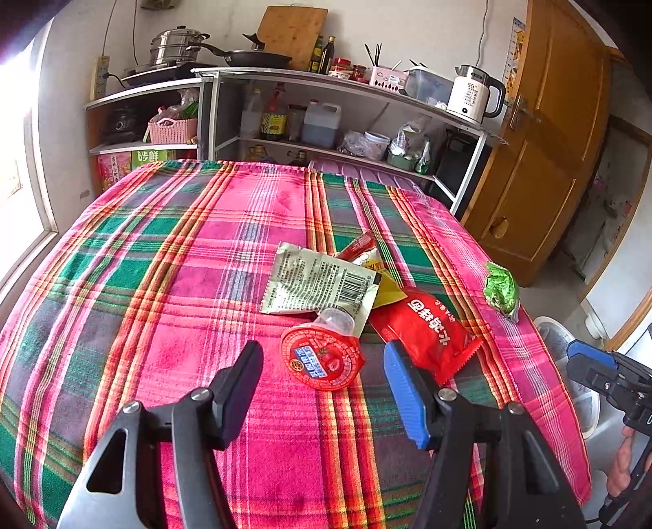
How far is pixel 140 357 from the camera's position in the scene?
0.13 metres

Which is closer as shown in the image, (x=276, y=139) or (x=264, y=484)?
(x=264, y=484)

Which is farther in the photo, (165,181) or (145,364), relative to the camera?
(165,181)

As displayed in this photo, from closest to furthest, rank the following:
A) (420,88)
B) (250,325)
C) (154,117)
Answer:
(250,325)
(154,117)
(420,88)

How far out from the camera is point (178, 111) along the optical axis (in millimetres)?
686

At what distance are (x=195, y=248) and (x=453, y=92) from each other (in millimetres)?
1002

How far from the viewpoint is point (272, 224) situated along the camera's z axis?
0.26 meters

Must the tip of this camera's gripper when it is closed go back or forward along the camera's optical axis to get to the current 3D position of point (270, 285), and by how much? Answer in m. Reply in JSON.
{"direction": "forward", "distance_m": 0.059}

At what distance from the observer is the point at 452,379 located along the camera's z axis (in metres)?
0.16

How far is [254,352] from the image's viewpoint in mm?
104

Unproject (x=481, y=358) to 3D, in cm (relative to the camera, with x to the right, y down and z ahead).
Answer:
(13.9, 6.9, 18.0)

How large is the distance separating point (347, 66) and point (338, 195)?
1.00 metres

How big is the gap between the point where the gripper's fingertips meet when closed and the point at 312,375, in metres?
0.02

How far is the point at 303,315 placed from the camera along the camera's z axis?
0.601 feet

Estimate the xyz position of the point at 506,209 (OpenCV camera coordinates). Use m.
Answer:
(0.902, -0.347, 0.951)

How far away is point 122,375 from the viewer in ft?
0.37

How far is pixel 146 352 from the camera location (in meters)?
0.13

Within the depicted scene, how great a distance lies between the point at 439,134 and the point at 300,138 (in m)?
0.73

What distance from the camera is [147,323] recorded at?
146 millimetres

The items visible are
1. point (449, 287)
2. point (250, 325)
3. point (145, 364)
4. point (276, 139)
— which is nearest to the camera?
point (145, 364)

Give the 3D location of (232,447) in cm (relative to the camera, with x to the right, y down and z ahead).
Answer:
(-4.8, 8.9, 10.6)

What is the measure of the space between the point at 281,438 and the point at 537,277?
2.23 m

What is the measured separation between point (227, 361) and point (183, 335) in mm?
37

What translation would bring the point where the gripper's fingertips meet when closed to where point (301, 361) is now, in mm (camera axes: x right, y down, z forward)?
(-12, 11, 5)

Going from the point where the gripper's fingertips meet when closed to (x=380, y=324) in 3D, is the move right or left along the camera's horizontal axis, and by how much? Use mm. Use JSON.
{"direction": "right", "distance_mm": 46}

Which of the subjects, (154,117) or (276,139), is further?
(276,139)

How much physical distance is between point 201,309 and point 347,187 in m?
0.31
